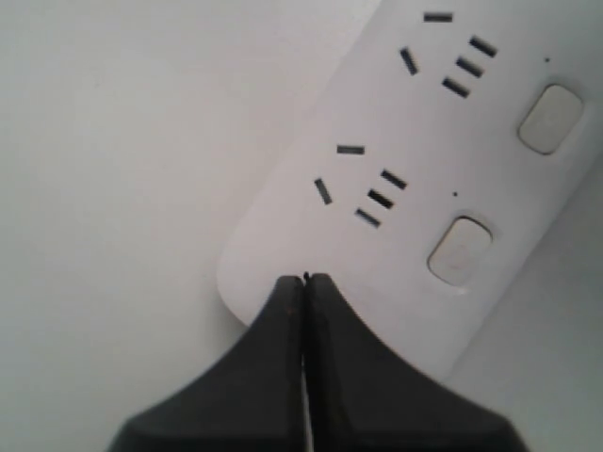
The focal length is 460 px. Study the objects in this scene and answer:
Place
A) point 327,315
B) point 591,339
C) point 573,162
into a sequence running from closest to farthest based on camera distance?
1. point 327,315
2. point 573,162
3. point 591,339

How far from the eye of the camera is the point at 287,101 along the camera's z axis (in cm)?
14.6

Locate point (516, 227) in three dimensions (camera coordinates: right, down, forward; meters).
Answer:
(0.055, 0.006, 0.118)

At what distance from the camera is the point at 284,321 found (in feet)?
0.30

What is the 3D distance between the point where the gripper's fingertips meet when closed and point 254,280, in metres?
0.02

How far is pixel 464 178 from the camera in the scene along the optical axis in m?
0.12

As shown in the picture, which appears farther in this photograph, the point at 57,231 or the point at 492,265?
the point at 57,231

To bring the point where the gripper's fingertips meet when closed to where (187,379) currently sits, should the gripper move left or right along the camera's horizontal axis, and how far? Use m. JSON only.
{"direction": "left", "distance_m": 0.038}

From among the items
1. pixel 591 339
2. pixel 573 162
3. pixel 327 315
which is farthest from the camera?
pixel 591 339

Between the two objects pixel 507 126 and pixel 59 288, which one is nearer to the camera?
pixel 507 126

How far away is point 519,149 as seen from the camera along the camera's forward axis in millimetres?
118

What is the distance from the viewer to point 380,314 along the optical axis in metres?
0.12

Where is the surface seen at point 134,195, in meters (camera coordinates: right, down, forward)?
(-0.053, -0.003, 0.150)

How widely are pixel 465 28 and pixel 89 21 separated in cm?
11.5

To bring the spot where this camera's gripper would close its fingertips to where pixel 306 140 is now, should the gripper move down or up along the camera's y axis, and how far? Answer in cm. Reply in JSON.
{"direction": "up", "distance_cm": 4.9}

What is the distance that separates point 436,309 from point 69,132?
12.5 centimetres

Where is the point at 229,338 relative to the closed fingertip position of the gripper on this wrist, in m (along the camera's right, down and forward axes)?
(-0.024, 0.011, 0.029)

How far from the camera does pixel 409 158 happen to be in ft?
0.39

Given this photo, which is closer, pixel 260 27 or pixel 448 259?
pixel 448 259

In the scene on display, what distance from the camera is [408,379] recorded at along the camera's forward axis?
0.229 feet

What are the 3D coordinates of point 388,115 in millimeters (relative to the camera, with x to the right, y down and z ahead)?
(23, -23, 119)

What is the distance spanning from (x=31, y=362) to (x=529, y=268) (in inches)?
6.35

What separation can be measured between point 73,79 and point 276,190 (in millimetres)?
82

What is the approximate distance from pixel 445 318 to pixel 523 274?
3.9 centimetres

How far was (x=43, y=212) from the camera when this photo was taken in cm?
15.2

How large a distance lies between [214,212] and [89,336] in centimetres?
5.7

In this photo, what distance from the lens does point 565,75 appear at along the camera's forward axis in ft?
0.38
